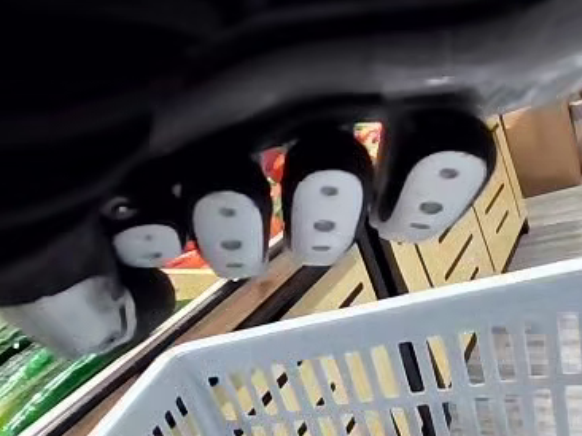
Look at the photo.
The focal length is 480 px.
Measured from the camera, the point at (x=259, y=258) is 92 mm away.
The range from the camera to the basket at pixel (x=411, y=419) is 251 mm.
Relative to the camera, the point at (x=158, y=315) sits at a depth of 99 mm.
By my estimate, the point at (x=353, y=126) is 83 mm from the camera.
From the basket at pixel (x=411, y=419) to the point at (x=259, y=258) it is 199 mm.
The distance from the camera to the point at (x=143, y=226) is 79 mm.
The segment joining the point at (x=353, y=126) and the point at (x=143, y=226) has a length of 38 mm.
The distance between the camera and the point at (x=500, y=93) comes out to 83 mm.
